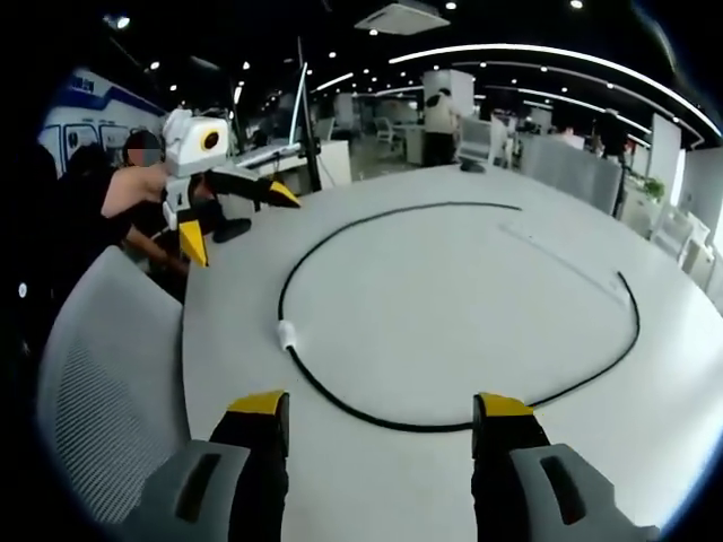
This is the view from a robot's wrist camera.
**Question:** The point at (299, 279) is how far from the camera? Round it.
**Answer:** Roughly 33 cm from the viewpoint.

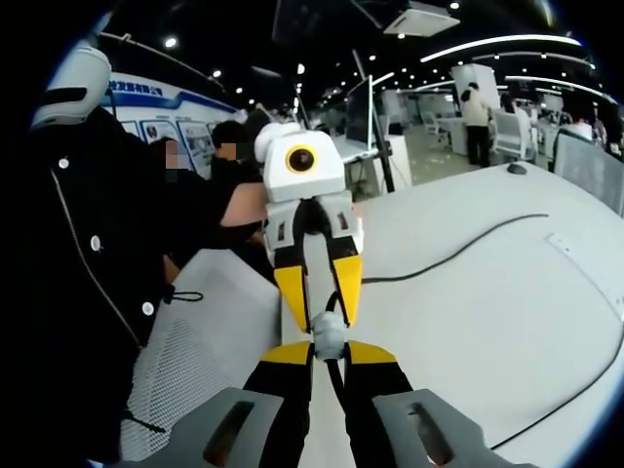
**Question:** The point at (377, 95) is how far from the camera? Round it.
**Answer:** Roughly 401 cm from the viewpoint.

